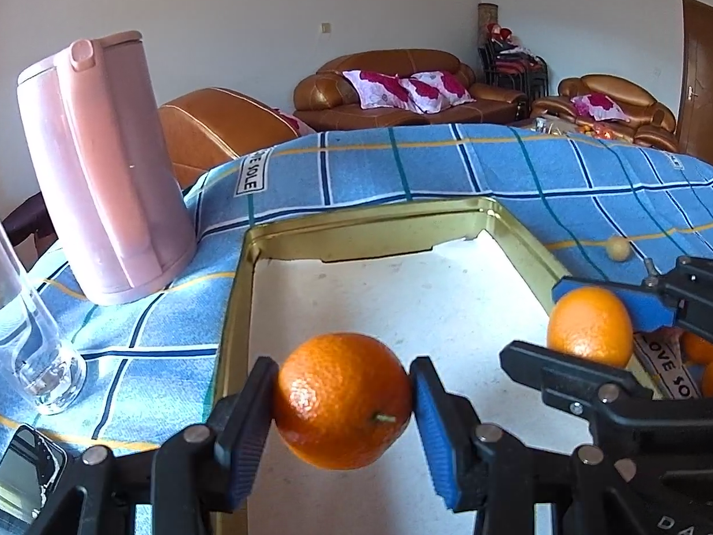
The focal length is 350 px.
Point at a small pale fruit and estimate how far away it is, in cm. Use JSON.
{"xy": [617, 247], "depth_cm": 24.9}
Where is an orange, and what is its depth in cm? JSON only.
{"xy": [341, 391], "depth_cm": 9.4}
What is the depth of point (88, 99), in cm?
14.7
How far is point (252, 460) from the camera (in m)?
0.080
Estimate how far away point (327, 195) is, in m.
0.340
